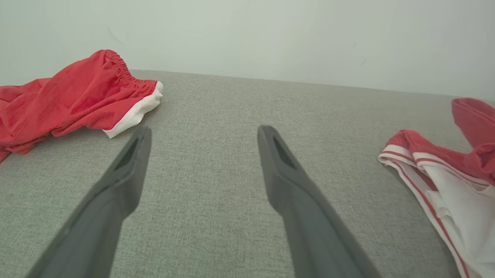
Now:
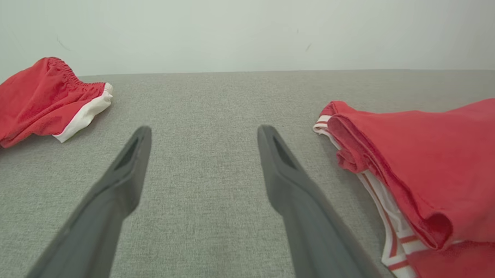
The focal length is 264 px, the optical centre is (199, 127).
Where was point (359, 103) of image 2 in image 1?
[428, 133]
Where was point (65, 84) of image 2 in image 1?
[118, 78]
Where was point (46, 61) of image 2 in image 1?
[103, 53]
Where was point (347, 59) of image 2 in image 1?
[408, 79]
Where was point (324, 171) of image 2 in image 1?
[391, 210]
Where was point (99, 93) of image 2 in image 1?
[151, 92]
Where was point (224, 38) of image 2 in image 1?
[275, 45]
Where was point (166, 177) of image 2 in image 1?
[215, 191]
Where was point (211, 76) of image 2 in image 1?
[262, 85]
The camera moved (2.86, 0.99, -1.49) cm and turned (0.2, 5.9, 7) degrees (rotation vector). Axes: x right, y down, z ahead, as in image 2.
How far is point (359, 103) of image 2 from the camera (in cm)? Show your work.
Match in image 1: (428, 133)
Lens distortion: too large to triangulate
Depth ≈ 35.2 cm
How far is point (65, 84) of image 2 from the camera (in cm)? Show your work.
Match in image 1: (118, 78)
Lens distortion: small
Without the rotation = (118, 78) rotated by (-0.2, -5.9, -7) degrees = (82, 89)
Parallax in x = 82 − 65 = 17 px
Pixels from centre = 82 − 199 = -117 px
Depth = (focal length × move right − pixels from centre × move ahead) / parallax = (264 × 2.86 − (-117) × (-1.49)) / 17 = (755.04 − 174.33) / 17 = 580.71 / 17 = 34.2 cm
